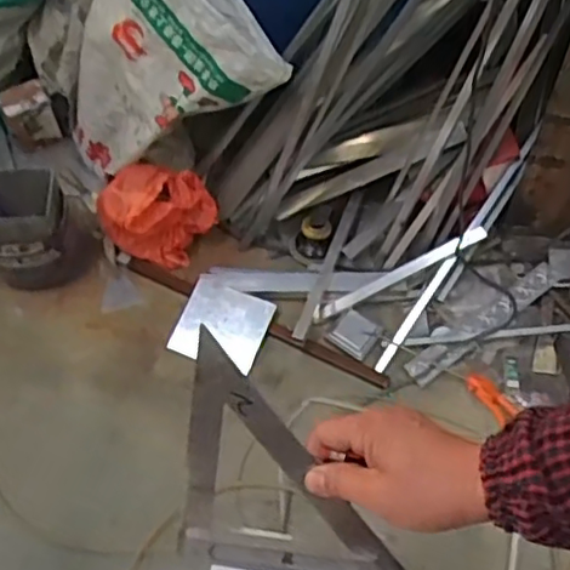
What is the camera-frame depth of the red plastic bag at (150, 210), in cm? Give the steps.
Edges: (97, 216), (218, 216)
Actual size across the line of sight ~ 27.8 cm
Apparent size = 218 - 97 = 121 px
Focal length ~ 720 px
Depth = focal length * actual size / apparent size = 720 * 27.8 / 121 = 165.4 cm
